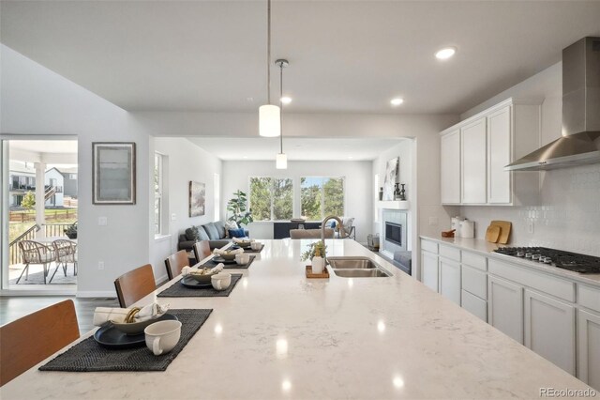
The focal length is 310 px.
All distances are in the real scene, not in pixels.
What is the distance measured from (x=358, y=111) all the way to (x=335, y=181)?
5.77 metres

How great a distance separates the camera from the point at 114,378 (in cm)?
81

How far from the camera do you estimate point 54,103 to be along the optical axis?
168 inches

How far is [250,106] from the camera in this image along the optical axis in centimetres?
397

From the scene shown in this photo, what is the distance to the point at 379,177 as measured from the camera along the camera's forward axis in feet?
28.7

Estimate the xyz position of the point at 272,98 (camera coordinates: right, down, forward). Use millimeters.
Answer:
(-321, -1180, 3596)

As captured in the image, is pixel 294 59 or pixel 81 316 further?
pixel 81 316

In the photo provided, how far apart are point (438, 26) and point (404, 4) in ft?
1.33

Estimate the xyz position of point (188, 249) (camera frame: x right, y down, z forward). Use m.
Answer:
(-2.06, 0.91, 5.75)

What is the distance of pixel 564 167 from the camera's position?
2.60 m

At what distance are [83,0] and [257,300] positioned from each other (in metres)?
2.09

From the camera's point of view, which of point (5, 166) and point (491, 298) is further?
point (5, 166)

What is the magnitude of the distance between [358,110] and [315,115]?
59cm

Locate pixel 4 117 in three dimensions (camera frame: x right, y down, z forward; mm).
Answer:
(-4026, -1116, 4219)

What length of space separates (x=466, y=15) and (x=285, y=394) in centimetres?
239

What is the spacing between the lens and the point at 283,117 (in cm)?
428

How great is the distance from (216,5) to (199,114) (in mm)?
2448

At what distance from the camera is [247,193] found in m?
9.82

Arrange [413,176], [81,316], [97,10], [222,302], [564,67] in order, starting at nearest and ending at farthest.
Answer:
[222,302], [97,10], [564,67], [81,316], [413,176]

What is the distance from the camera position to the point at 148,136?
4.23 meters

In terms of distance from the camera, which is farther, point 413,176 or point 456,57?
point 413,176

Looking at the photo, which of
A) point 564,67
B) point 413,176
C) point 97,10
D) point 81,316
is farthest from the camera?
point 413,176

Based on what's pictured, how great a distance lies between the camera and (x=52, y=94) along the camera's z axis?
4262 mm
